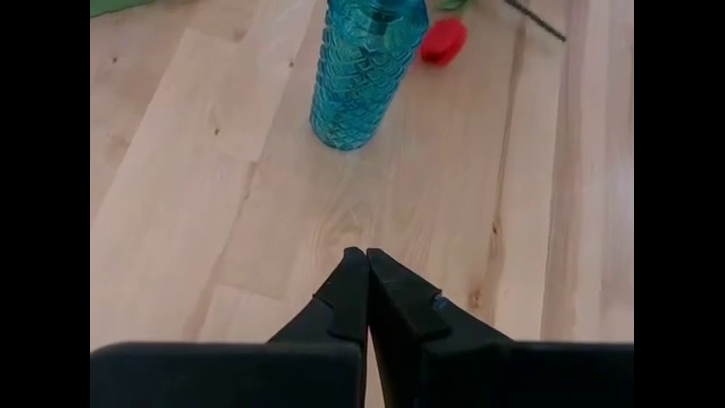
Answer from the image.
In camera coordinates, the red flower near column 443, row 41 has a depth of 31.3 cm.
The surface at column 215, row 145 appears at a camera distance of 27.1 cm.
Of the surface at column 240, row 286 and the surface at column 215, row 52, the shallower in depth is the surface at column 240, row 286.
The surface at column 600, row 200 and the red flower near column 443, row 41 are 19.0 cm apart.
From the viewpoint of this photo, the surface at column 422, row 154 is 30.5 cm away.
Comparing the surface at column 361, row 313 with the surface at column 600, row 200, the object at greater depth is the surface at column 600, row 200.
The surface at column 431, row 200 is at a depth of 29.6 cm.
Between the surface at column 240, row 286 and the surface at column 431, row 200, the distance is 15.9 cm.
